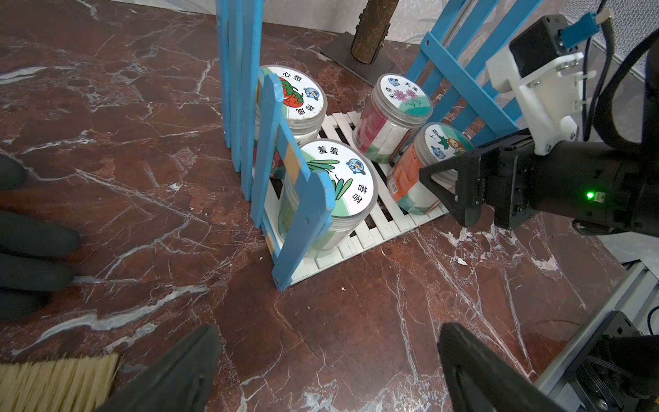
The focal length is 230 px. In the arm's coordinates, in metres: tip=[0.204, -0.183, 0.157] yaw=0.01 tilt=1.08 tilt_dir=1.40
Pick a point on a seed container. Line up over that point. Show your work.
Seed container: at (410, 179)
Spot straight below the gripper: (277, 353)
Gap right in the picture ~ 0.137 m
Gap up in the picture ~ 0.174 m
Picture right, in the arm's axes = (cos(yaw), sin(yaw)) = (cos(0.01), sin(0.01)) = (1.000, 0.010)
Picture up, in the arm's axes = (-sin(yaw), cos(yaw)) = (-0.010, 1.000)
Move = gap right * picture right + gap up * picture up = 0.137 * (1.000, 0.010) + 0.174 * (-0.010, 1.000) = (0.135, 0.175) m
New position = tip + move = (0.204, -0.183) + (0.135, 0.175) = (0.339, -0.008) m
Distance to move = sqrt(0.135**2 + 0.175**2) = 0.221 m
Lined up before moving (within 0.02 m)? 0.221 >= 0.02, so no
